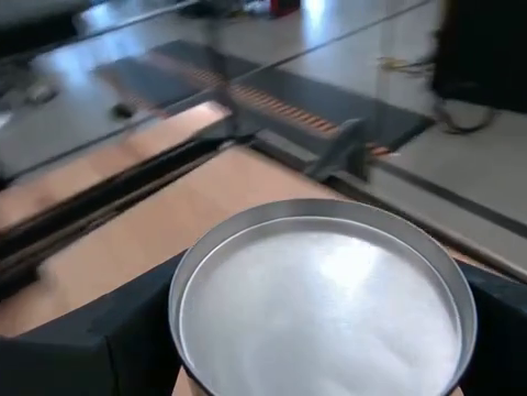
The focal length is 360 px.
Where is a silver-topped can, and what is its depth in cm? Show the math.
Location: (323, 297)
Edge pixels: (169, 297), (473, 297)
Size in the image = 473 - 169 = 304 px
True size ≈ 6.9 cm
Distance = focal length * true size / size in the image = 360 * 6.9 / 304 = 8.2 cm
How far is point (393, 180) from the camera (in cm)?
168.3
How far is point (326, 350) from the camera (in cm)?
7.7
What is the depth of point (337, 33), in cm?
331.7
